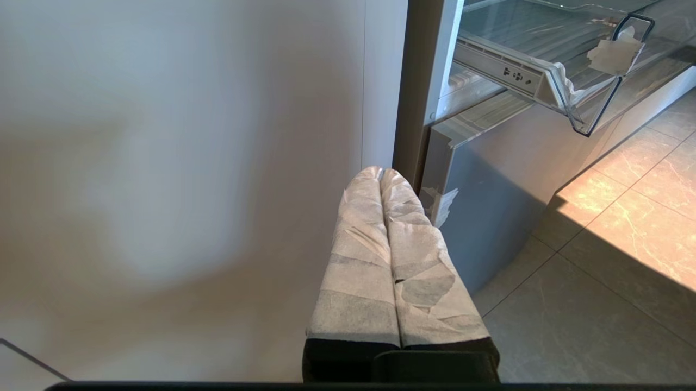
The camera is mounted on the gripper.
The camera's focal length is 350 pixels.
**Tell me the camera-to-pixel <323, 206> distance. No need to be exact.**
Roughly 52 cm.

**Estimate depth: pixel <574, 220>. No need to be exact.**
138 cm from the camera.

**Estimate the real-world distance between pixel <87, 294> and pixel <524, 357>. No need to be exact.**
Approximately 111 cm.

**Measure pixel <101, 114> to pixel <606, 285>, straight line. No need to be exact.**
They're about 146 cm apart.

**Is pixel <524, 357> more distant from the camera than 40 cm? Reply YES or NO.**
YES

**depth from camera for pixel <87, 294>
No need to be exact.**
41 cm, roughly.

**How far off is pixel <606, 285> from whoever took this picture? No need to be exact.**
About 119 cm.

